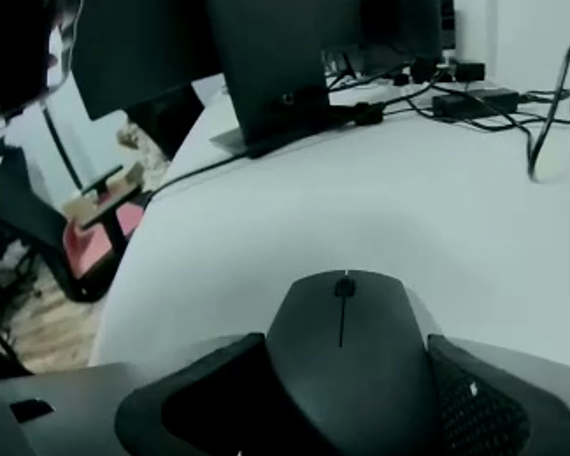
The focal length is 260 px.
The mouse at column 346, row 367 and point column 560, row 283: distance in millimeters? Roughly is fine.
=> 125
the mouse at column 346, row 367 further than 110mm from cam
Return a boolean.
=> false
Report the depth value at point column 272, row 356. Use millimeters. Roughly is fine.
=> 92
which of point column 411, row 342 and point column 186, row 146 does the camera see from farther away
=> point column 186, row 146
